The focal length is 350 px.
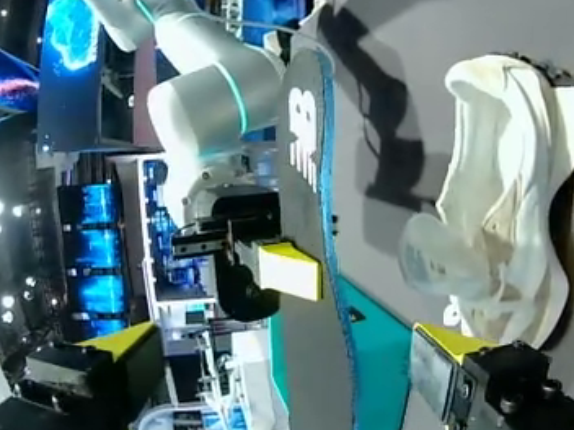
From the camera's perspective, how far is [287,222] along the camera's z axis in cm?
20.9

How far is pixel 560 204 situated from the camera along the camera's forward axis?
235mm

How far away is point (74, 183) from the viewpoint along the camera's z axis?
546.7 centimetres

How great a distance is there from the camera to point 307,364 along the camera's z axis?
0.195 metres

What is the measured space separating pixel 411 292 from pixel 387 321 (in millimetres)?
69

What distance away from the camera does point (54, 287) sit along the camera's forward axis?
5501mm

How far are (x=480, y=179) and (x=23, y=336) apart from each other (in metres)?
6.866

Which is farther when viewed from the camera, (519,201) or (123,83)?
(123,83)

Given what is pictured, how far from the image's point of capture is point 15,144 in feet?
14.744

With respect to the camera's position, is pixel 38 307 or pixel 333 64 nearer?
pixel 333 64

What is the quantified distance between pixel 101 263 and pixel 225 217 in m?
6.598

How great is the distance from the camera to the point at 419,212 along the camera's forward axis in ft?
1.475

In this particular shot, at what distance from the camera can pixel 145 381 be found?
0.283ft

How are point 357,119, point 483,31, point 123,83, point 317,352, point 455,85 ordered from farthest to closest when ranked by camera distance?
point 123,83, point 357,119, point 483,31, point 455,85, point 317,352

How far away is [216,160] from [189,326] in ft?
20.250

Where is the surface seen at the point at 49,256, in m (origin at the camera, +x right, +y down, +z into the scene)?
(-4.498, 0.812, 5.394)

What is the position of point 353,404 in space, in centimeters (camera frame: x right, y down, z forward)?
(3.2, 9.4, 15.0)

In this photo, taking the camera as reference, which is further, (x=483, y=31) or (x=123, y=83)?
(x=123, y=83)

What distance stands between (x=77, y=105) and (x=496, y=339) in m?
2.441

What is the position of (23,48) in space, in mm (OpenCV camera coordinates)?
(-4704, -2883, 4227)

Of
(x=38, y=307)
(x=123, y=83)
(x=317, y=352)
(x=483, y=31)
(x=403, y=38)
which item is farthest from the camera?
(x=38, y=307)

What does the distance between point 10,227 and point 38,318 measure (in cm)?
182.8

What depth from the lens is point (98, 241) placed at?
5.747 m
